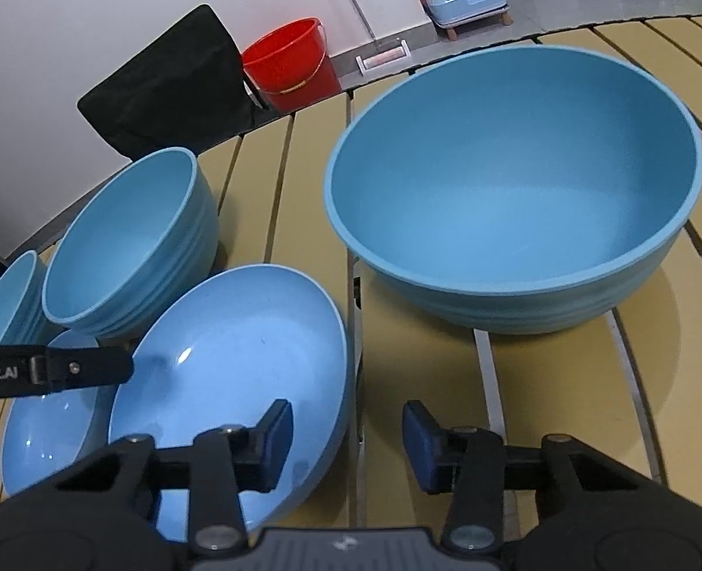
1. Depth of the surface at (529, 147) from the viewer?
19.6 cm
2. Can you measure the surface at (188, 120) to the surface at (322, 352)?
86.2 cm
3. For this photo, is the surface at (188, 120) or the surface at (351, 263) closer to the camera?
the surface at (351, 263)
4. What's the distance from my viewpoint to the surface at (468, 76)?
18.8 cm
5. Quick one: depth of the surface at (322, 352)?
18.0 cm
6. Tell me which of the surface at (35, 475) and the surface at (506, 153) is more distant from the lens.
the surface at (35, 475)
